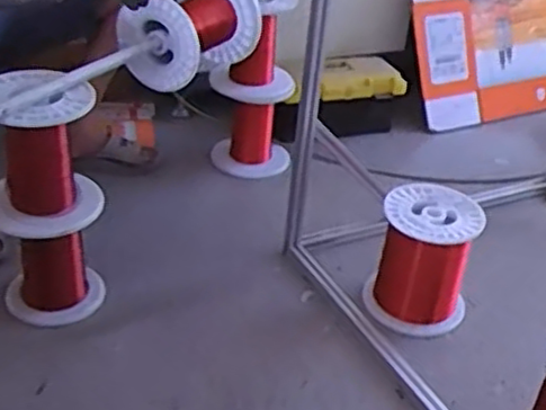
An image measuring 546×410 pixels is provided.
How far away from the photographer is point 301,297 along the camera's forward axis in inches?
61.86

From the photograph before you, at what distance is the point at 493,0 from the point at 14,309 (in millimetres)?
1671

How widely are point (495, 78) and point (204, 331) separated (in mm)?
1370

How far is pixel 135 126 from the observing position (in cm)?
215.2

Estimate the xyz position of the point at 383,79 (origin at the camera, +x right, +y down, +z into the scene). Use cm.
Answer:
(31.3, -35.7, 215.7)

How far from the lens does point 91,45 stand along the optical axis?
184.6 centimetres

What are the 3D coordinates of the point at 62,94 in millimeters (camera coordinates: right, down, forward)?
(-355, -187, 1279)

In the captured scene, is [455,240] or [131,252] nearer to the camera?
[455,240]

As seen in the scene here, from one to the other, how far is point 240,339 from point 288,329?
0.353ft

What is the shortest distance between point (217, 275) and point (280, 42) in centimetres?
64.3

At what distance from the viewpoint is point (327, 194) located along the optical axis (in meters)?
1.962

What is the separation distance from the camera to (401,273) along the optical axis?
152.5cm

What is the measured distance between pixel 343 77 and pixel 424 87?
1.011 ft

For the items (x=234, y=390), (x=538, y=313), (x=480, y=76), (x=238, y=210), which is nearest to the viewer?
(x=234, y=390)

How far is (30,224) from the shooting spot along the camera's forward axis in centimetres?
133.5

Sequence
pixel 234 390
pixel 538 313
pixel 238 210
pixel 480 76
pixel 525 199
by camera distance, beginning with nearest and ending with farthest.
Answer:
pixel 234 390 < pixel 538 313 < pixel 238 210 < pixel 525 199 < pixel 480 76

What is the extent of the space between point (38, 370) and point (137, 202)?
0.532 metres

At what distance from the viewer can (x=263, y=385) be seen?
1.342 m

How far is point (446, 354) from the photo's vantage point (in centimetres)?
147.6

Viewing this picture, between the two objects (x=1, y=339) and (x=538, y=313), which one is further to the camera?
(x=538, y=313)

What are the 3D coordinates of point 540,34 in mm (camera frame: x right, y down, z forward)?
(857, -546, 2429)

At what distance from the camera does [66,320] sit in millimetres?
1458
